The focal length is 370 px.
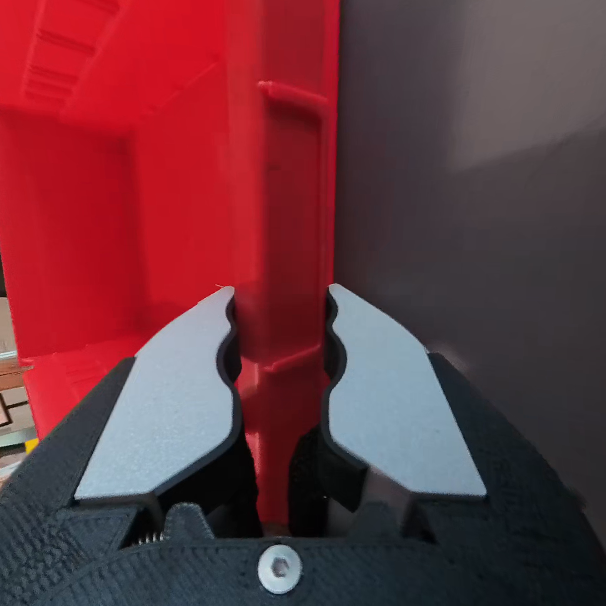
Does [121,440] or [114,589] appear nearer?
[114,589]

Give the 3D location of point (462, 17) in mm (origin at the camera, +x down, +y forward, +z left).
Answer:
(-78, 106, -43)

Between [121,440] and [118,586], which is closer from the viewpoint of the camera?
[118,586]

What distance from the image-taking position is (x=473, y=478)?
0.065m

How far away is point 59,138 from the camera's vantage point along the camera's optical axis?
28.6 cm

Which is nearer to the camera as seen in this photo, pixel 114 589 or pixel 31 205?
pixel 114 589

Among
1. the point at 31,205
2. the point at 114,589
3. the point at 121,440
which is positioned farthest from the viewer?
the point at 31,205

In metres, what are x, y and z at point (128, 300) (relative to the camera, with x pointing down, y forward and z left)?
(-0.001, 0.339, 0.168)

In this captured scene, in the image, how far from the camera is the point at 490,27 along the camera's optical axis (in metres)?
0.102

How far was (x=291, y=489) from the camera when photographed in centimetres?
12.4

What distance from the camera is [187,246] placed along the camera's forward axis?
0.254m

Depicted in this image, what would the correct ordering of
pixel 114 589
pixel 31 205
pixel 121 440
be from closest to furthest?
pixel 114 589 < pixel 121 440 < pixel 31 205

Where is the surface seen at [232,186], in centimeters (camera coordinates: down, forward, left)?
(-3.4, 10.7, 2.1)

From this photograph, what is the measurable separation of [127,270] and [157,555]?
0.327 metres

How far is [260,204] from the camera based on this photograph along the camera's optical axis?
0.330ft

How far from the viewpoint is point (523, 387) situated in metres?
0.103

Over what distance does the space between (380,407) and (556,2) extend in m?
0.101

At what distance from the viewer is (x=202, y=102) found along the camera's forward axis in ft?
0.701

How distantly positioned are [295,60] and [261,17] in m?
0.013

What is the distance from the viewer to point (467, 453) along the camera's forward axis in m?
0.070

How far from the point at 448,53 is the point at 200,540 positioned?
133 mm

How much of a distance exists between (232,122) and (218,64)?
122 mm

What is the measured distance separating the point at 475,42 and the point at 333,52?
49 millimetres
